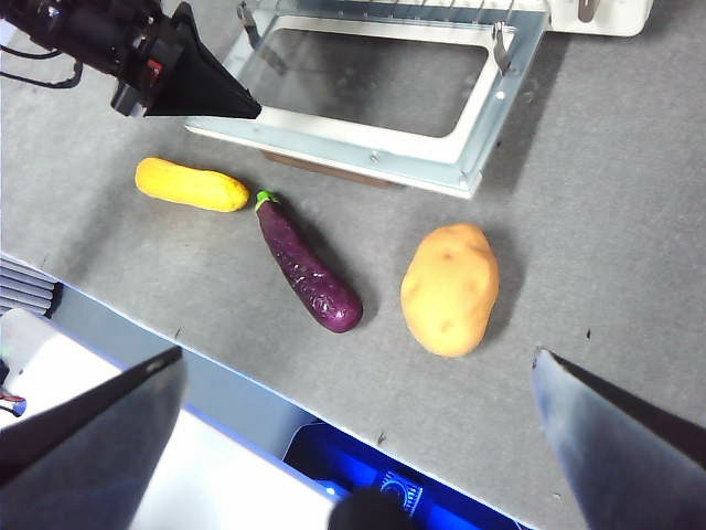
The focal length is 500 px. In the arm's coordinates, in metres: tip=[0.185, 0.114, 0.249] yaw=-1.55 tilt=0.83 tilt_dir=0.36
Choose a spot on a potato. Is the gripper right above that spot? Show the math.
Potato: at (452, 278)
Spot straight below the gripper: (474, 431)
Error right in the image ≈ 0.001 m
Error up in the image ≈ 0.088 m
Image right, in the arm's axes = (cos(yaw), sin(yaw)) = (cos(-1.55), sin(-1.55)) = (0.021, -1.000)
Image up, in the arm's axes = (-sin(yaw), cos(yaw)) = (1.000, 0.021)
Move = error right × image right + error up × image up = 0.001 × (0.021, -1.000) + 0.088 × (1.000, 0.021) = (0.088, 0.001) m
New position = tip + move = (0.185, 0.114) + (0.088, 0.001) = (0.273, 0.115) m
Distance to move = √(0.088² + 0.001²) = 0.088 m
Lined up (within 0.02 m)? 0.088 ≥ 0.02, so no
